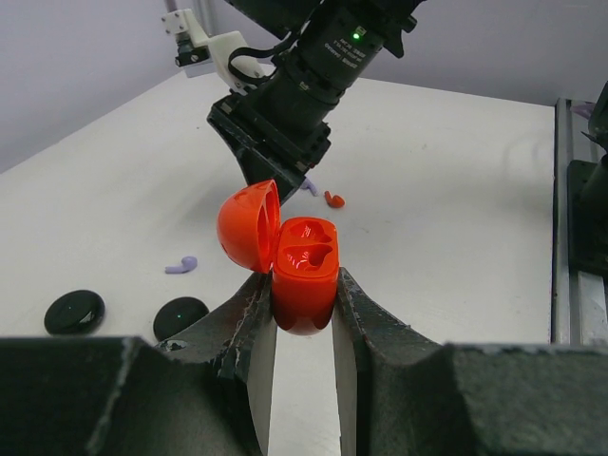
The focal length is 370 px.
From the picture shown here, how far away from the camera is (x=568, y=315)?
33.2cm

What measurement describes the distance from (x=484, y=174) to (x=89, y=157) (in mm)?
559

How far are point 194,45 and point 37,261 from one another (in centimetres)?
28.8

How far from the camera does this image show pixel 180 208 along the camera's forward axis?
45.7cm

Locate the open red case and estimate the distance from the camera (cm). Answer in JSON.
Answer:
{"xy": [304, 272], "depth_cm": 11.2}

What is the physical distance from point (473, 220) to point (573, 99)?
399mm

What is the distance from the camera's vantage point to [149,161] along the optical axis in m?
0.535

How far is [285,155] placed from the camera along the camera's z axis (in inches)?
12.98

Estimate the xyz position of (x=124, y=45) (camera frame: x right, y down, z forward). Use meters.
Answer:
(-0.327, -0.340, 0.671)

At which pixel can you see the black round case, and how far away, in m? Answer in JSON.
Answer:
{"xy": [74, 312], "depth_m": 0.330}

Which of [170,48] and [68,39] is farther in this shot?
[170,48]

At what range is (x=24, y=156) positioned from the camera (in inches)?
22.39

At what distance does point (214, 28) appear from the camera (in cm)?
83.6

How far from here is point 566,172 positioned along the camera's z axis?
478 millimetres

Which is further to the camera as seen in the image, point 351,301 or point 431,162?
point 431,162

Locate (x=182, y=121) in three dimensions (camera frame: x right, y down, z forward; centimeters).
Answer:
(-20.3, -18.5, 62.1)

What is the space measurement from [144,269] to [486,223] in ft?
1.234

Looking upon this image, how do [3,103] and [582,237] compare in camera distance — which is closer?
[582,237]

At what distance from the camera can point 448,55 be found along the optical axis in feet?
2.187
